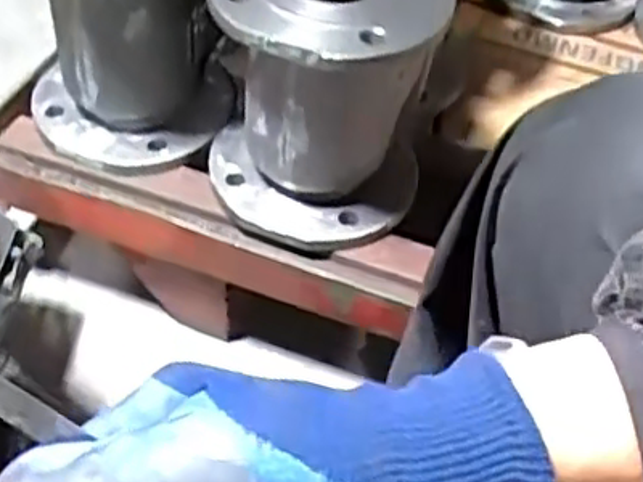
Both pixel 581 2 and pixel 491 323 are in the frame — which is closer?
pixel 491 323

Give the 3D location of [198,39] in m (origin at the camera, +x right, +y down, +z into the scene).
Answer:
(-0.103, -0.170, 0.781)

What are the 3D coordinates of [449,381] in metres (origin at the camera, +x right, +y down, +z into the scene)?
(0.037, 0.041, 0.270)

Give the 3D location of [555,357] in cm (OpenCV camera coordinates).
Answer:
(7.0, 3.5, 27.7)

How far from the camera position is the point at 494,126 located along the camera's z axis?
921 mm

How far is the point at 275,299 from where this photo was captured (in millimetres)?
750

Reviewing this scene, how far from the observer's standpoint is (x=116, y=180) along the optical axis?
2.607ft

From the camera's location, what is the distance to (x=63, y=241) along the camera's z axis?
863 millimetres

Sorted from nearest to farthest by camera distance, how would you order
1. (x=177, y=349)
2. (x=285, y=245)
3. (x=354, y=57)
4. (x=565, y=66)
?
(x=354, y=57)
(x=285, y=245)
(x=177, y=349)
(x=565, y=66)

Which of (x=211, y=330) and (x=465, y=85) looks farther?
(x=465, y=85)

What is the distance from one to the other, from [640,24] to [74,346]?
0.68 m

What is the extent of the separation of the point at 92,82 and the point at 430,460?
0.60 metres

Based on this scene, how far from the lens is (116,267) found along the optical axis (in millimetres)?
862

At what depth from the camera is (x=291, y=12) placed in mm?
634

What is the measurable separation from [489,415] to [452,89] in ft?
2.69

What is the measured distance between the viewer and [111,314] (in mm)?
858

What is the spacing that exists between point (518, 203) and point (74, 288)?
22.94 inches

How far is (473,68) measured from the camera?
1.01m

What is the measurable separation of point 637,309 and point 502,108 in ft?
2.17

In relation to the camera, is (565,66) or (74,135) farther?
(565,66)

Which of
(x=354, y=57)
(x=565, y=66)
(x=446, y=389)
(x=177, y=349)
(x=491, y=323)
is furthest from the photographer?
(x=565, y=66)

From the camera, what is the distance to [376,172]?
2.495 ft
